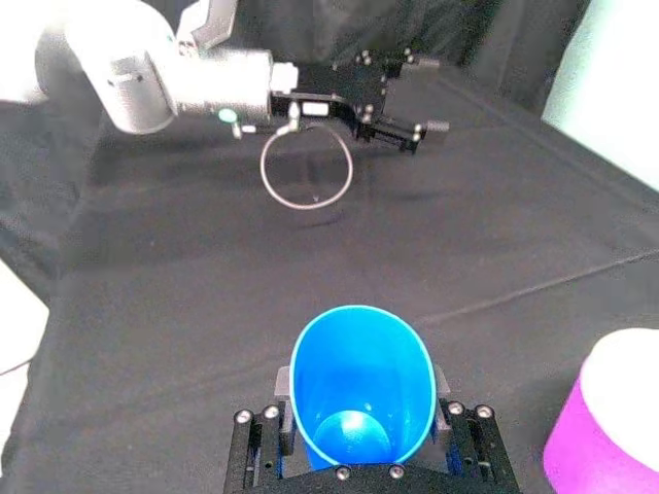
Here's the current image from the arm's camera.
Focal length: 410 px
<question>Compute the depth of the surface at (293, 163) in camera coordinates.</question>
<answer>48.3cm.</answer>
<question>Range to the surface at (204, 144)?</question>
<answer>51.9cm.</answer>
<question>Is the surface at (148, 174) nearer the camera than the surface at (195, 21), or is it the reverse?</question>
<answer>The surface at (195, 21).</answer>
